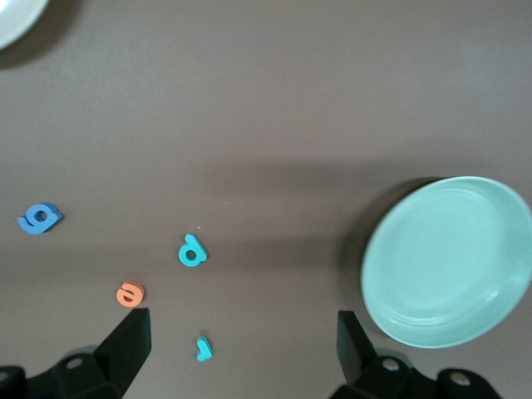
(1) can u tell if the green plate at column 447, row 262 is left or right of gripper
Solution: right
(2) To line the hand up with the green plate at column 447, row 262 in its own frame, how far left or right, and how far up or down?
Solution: right: 0.216 m / down: 0.033 m
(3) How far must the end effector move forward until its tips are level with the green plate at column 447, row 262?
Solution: about 0.194 m
